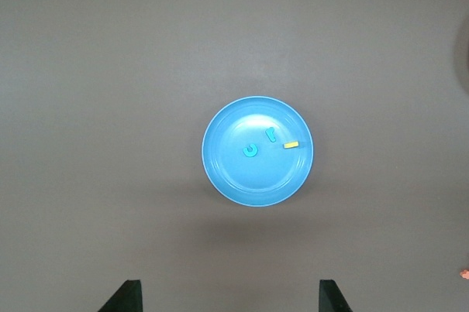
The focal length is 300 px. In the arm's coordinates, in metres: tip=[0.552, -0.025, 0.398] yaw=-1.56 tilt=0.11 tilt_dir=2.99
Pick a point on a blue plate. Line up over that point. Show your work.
Blue plate: at (249, 165)
Spot straight below the gripper: (248, 163)
Offset right in the image: about 0.001 m
Offset up in the image: about -0.002 m
Image right, in the arm's axes = (cos(yaw), sin(yaw)) = (cos(-1.56), sin(-1.56)) = (0.011, -1.000)
Image up, in the arm's axes = (-sin(yaw), cos(yaw)) = (1.000, 0.011)
Move = offset right * image right + offset up * image up = 0.001 * (0.011, -1.000) + (-0.002) * (1.000, 0.011) = (-0.002, -0.001) m
Target = tip + move = (0.552, -0.025) + (-0.002, -0.001) = (0.550, -0.026) m
Distance to move = sqrt((-0.002)^2 + (-0.001)^2) = 0.002 m
Lined up before the move (within 0.02 m)? 0.002 < 0.02, so yes
